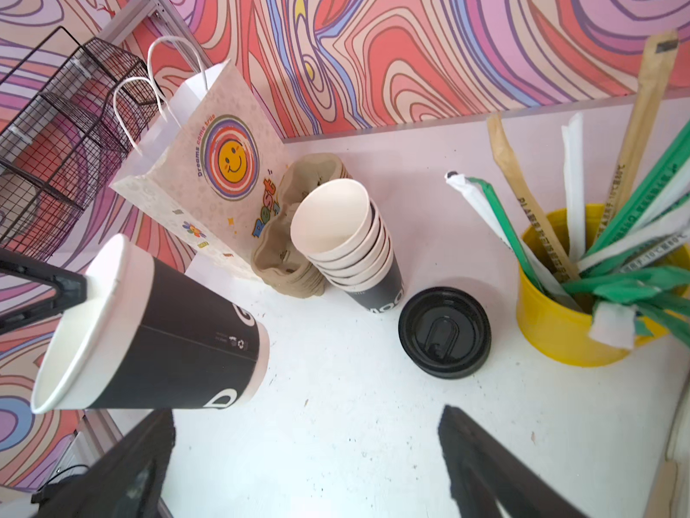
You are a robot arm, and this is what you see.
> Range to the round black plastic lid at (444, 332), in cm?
It's roughly 34.7 cm from the lens.
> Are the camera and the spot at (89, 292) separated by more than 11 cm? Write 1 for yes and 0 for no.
1
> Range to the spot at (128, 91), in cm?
53.3 cm, roughly.
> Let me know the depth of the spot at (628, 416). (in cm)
Approximately 28.9 cm.
